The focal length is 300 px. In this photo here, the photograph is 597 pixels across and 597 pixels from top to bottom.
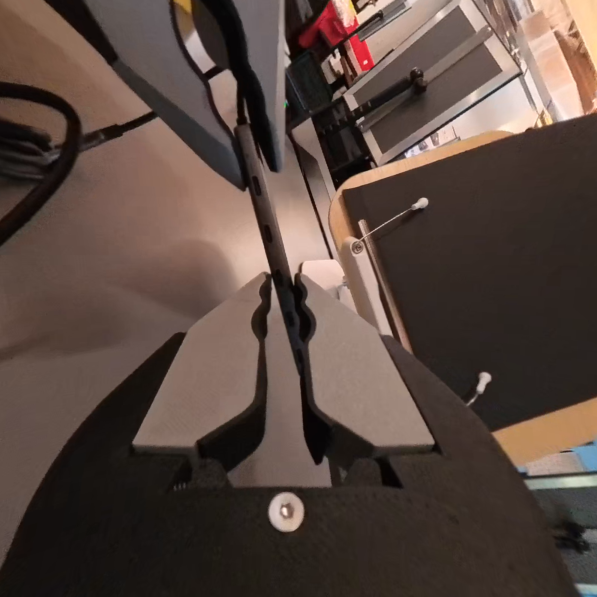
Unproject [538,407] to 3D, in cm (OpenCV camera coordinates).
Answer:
(24.7, 11.3, 32.2)

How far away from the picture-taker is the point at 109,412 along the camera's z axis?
0.222 ft

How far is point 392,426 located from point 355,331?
0.034m

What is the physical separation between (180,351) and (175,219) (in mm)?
176

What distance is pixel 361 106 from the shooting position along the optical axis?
2.453ft

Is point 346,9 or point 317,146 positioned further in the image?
point 346,9

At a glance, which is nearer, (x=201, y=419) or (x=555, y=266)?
(x=201, y=419)

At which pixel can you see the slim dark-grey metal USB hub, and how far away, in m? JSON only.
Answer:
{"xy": [267, 233], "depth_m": 0.138}

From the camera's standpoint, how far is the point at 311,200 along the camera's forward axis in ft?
1.757

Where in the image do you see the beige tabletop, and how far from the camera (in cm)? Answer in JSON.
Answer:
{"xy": [119, 256], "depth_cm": 18.1}

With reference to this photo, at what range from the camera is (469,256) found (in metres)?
0.326

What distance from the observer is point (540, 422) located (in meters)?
0.322

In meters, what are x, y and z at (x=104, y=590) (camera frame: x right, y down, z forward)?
(-0.027, 0.040, 0.039)

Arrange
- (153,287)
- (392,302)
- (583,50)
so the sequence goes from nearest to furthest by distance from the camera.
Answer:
(153,287) < (392,302) < (583,50)

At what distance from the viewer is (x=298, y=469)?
26.1 centimetres

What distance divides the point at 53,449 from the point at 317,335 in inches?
5.03

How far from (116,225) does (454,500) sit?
210mm

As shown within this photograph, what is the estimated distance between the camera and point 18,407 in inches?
4.68

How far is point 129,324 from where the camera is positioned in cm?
17.2
